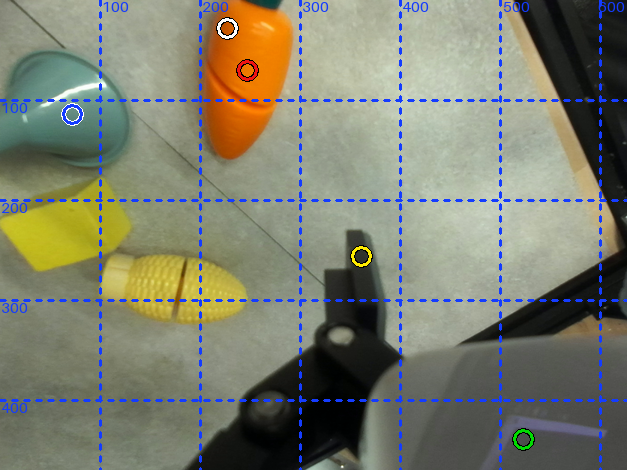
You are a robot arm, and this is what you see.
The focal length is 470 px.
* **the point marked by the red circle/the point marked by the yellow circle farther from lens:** point marked by the red circle
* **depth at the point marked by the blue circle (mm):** 203
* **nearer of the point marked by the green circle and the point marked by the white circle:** point marked by the green circle
